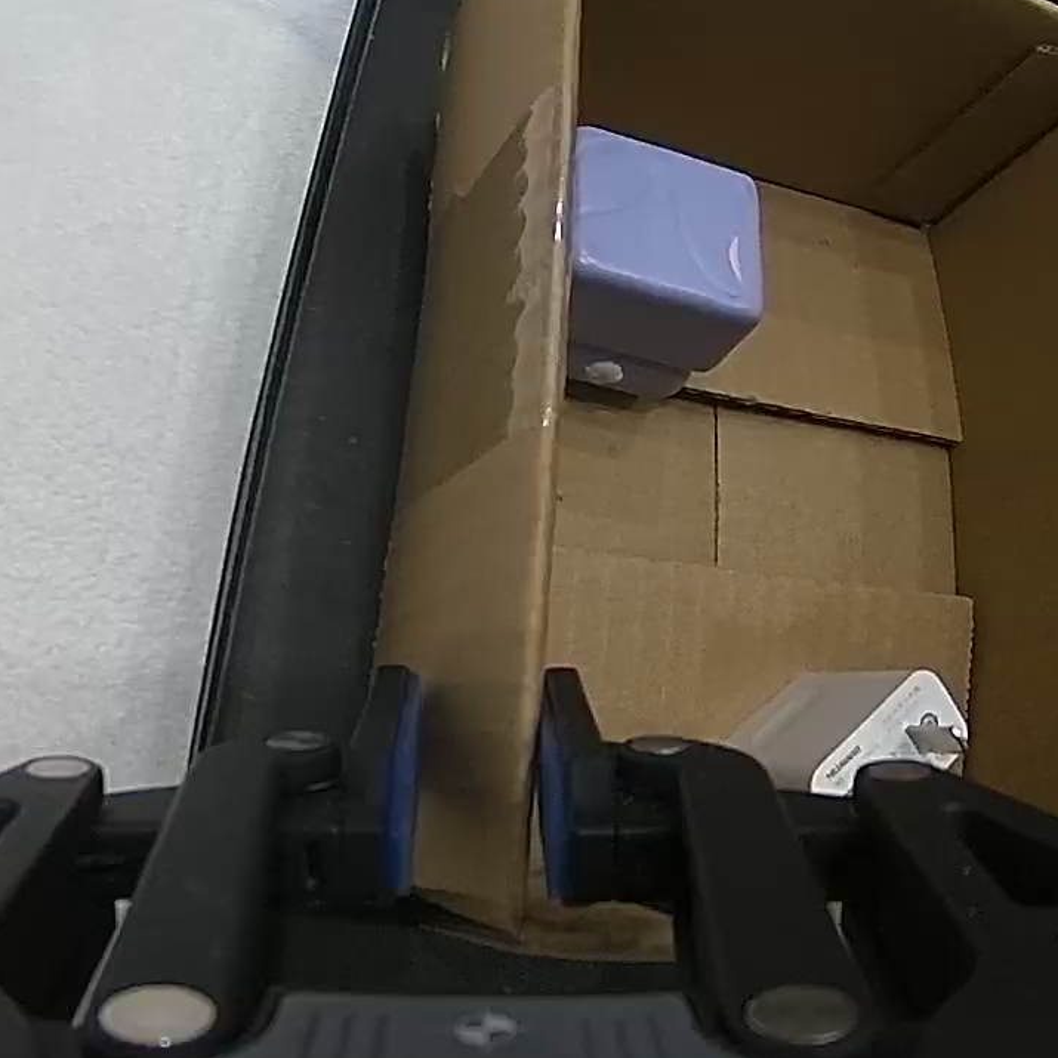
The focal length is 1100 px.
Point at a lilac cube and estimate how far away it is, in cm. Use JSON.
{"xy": [669, 255], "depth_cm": 20.7}
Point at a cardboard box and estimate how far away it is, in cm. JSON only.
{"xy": [956, 455], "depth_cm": 26.5}
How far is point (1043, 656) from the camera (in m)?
0.219
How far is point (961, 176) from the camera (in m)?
0.263
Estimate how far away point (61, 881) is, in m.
0.078
